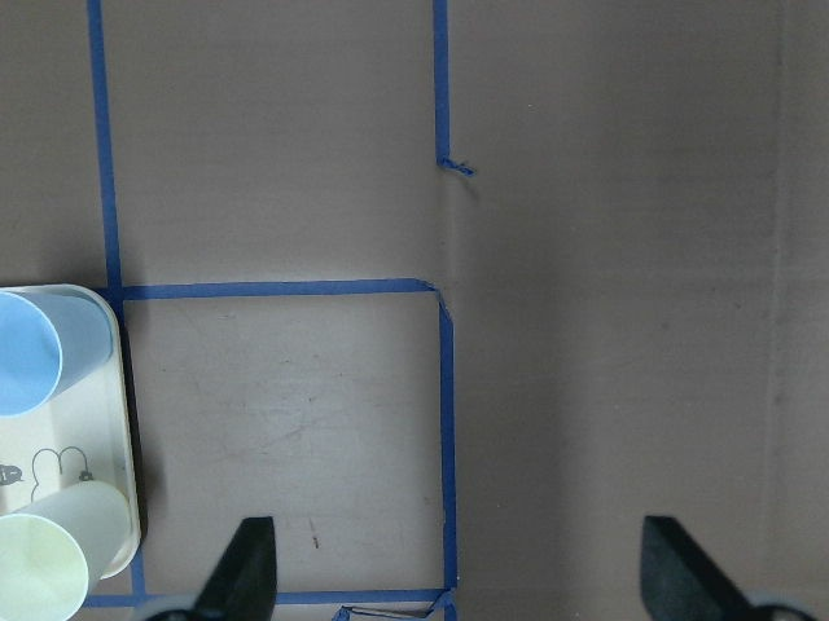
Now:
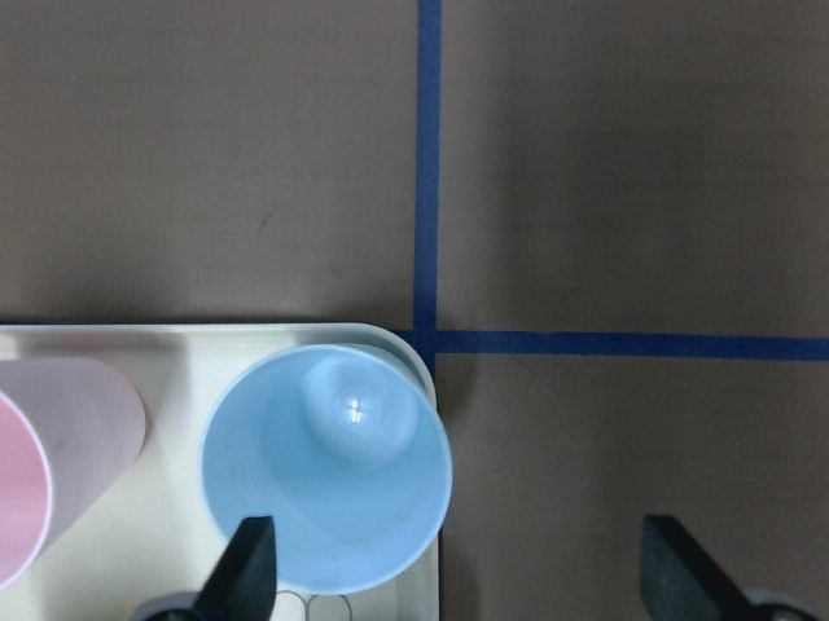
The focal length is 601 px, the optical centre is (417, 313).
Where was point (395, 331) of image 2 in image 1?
[95, 289]
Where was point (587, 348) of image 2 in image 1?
[212, 295]
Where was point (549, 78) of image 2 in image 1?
[174, 134]
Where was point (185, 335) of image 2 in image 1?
out of view
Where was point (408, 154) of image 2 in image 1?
[95, 183]
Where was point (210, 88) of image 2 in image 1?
out of view
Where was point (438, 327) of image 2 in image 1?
[123, 284]
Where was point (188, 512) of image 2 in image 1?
out of view
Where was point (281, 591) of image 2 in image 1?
[44, 451]
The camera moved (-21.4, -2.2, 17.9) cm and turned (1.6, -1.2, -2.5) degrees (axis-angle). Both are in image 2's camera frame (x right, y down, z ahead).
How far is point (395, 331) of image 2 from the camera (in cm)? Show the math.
Same point in image 1: (95, 289)
Lens distortion: small
Without the rotation = (95, 289) rotated by (-1.6, 1.2, 2.5) degrees = (112, 292)
Disparity in x = 112 - 395 = -283 px
Pixels from centre = 112 - 417 = -305 px
Depth = (focal length * move right - pixels from centre * move ahead) / disparity = (601 * (-21.4) - (-305) * 17.9) / (-283) = (-12861.4 - (-5459.5)) / (-283) = -7401.9 / (-283) = 26.2 cm
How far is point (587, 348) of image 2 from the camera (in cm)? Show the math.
Same point in image 1: (212, 295)
Lens distortion: small
Without the rotation = (212, 295) rotated by (-1.6, 1.2, 2.5) degrees = (227, 303)
Disparity in x = 227 - 587 = -360 px
Pixels from centre = 227 - 417 = -190 px
Depth = (focal length * move right - pixels from centre * move ahead) / disparity = (601 * (-21.4) - (-190) * 17.9) / (-360) = (-12861.4 - (-3401)) / (-360) = -9460.4 / (-360) = 26.3 cm
